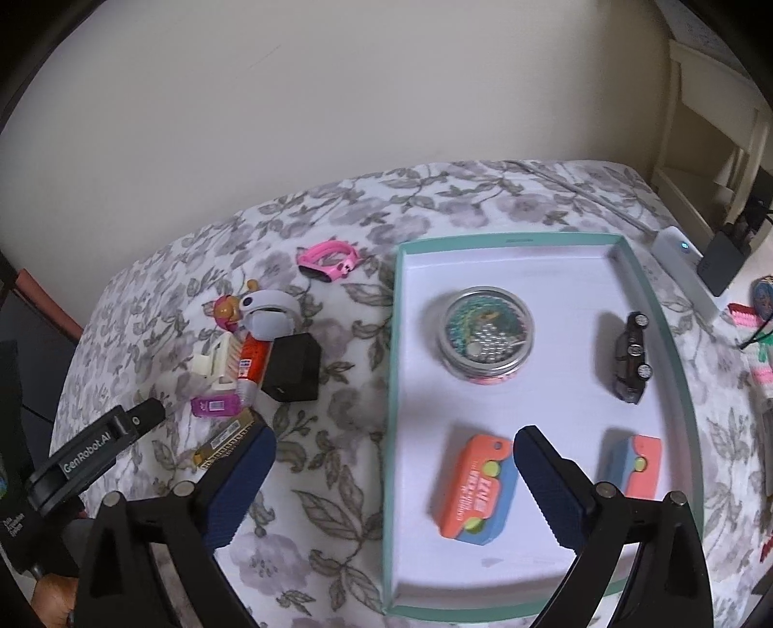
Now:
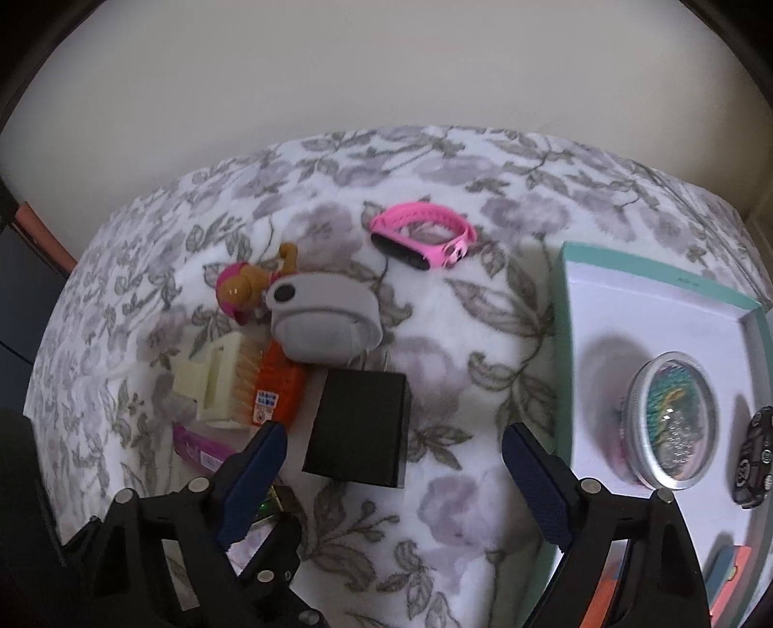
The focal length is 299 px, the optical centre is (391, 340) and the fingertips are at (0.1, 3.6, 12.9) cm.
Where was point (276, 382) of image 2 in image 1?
[250, 354]
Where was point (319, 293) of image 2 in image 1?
[264, 299]
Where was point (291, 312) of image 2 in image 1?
[251, 312]
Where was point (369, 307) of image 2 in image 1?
[293, 304]
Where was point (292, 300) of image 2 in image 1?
[250, 304]
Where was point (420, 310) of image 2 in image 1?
[326, 304]
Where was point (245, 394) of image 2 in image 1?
[234, 364]
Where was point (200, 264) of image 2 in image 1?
[199, 303]
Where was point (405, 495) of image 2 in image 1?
[319, 403]
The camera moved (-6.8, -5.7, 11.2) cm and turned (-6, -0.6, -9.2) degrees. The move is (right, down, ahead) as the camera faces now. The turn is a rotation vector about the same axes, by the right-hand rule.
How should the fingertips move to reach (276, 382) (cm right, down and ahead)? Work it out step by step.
In image 1: (250, 354)
Lens distortion: small
With the camera's turn undone = (250, 354) rotated by (6, 0.6, 9.2) degrees = (255, 300)
Shift in y = 300 - 382 = -82 px
Pixels from centre = 300 - 340 = -40 px
Depth = (focal length * move down - pixels from centre * move ahead) / shift = (299 * (-5.7) - (-40) * 11.2) / (-82) = (-1704.3 - (-448)) / (-82) = -1256.3 / (-82) = 15.3 cm
Right of the camera ~ -6.3 cm
Down from the camera ~ 2.3 cm
From the fingertips = (right, down, depth) - fingertips = (-6.3, 2.3, 15.3) - (0.1, 3.6, 12.9) = (-6.4, -1.3, 2.4) cm
Is that point where the fingertips would close? no
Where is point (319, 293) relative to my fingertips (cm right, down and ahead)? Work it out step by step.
In image 1: (264, 299)
Lens distortion: too large to triangulate
Depth by eye ~ 12.0 cm
Right of the camera = (x - centre x) * depth / focal length = (319 - 391) * 12.0 / 299 = -2.9 cm
Down from the camera = (y - centre y) * depth / focal length = (293 - 340) * 12.0 / 299 = -1.9 cm
From the fingertips = (right, down, depth) - fingertips = (-2.9, -1.9, 12.0) - (0.1, 3.6, 12.9) = (-3.0, -5.5, -0.9) cm
Is that point where the fingertips would close? no
